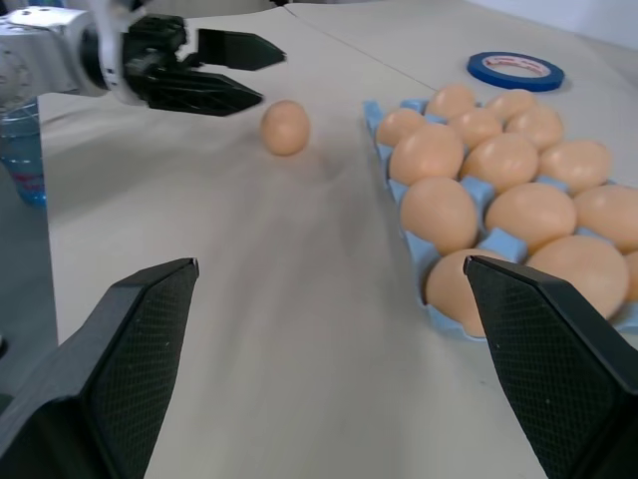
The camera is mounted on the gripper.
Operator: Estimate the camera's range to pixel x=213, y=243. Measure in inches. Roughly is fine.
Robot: 10
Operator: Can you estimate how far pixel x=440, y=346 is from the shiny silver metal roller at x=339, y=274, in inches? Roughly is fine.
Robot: No shiny silver metal roller in this image.
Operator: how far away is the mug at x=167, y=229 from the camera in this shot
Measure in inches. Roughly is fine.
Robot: No mug in view.
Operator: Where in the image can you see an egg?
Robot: x=286, y=126
